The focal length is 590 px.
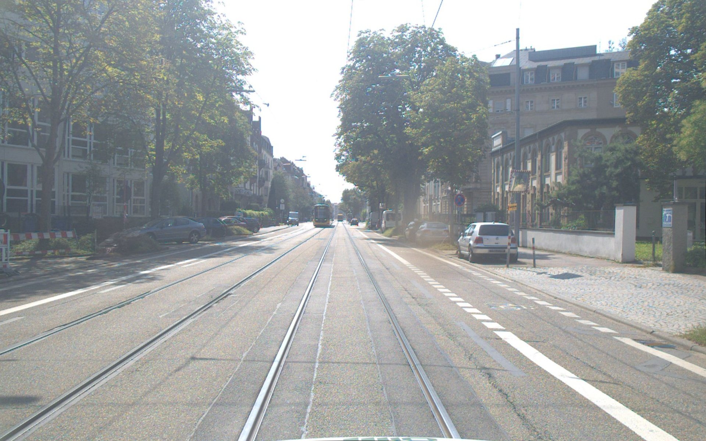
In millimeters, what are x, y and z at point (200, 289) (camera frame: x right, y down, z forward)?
(-3285, 1440, 12298)

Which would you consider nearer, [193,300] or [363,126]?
[193,300]

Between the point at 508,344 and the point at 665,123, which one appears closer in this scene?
the point at 508,344

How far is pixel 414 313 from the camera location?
947 cm

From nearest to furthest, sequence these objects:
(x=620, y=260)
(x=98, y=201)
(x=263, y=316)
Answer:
(x=263, y=316), (x=620, y=260), (x=98, y=201)

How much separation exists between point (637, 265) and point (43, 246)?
2054 cm

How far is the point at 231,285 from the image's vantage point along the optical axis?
12928 millimetres

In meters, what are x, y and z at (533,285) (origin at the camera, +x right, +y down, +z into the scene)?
(4.37, 1.64, 14.85)

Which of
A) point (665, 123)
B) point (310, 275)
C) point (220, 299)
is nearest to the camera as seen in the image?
point (220, 299)

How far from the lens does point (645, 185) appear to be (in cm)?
3727

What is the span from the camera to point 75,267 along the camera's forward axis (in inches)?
691

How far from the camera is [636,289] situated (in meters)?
14.0

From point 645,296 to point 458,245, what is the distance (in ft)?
55.8

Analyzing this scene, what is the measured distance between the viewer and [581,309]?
10890 mm

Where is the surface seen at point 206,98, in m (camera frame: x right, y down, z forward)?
(-9.48, -7.02, 36.85)

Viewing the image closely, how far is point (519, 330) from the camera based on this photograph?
8.58 metres

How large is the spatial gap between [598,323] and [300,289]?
18.9 ft

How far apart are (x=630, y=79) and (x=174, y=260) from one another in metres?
25.4

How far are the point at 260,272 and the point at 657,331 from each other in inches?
406

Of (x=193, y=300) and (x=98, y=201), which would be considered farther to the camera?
(x=98, y=201)

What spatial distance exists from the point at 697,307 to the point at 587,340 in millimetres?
4409

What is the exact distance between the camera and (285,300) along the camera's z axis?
35.2 feet

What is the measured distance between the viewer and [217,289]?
12.1 metres
